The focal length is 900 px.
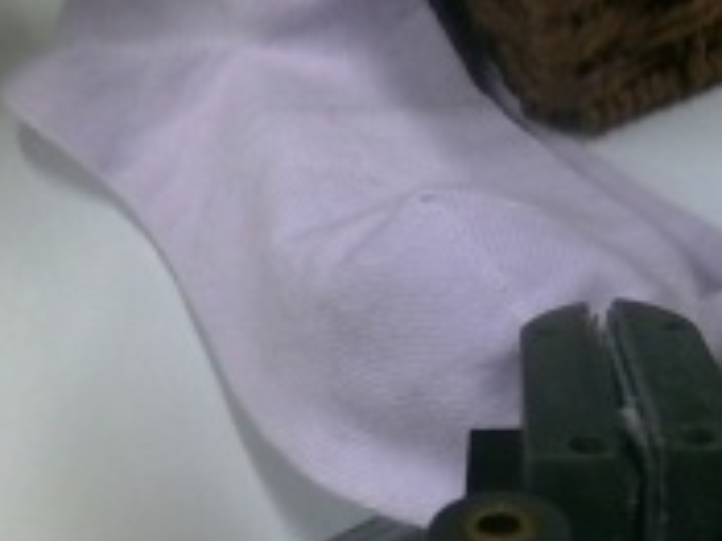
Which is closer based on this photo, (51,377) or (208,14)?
(51,377)

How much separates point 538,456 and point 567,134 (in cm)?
12.5

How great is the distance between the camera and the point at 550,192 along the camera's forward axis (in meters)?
0.166

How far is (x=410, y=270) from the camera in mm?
115

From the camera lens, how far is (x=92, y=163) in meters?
0.214

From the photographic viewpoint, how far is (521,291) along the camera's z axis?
0.351 ft

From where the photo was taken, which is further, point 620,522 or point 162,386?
point 162,386

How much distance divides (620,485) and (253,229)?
0.106 metres

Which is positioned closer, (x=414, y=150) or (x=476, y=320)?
(x=476, y=320)

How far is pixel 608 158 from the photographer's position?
18.0cm

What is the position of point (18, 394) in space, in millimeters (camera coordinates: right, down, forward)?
(-63, 24, 181)

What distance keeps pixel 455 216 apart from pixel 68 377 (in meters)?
0.099

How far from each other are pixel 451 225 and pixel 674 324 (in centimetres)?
3.3

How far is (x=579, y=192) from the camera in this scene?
6.55 inches

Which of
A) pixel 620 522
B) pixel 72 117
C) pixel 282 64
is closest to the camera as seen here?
pixel 620 522

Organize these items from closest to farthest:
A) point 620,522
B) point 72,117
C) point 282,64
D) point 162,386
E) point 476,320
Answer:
point 620,522 → point 476,320 → point 162,386 → point 282,64 → point 72,117

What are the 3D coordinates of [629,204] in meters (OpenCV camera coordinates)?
(0.051, -0.013, 0.167)

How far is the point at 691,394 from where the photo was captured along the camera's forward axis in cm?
7.8

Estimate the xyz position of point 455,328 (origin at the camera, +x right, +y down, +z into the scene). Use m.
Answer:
(0.012, 0.007, 0.109)

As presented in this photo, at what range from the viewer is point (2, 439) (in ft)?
0.576

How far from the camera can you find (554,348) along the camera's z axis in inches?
3.59

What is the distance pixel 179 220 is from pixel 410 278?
90 mm

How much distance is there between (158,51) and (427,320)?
0.437 feet
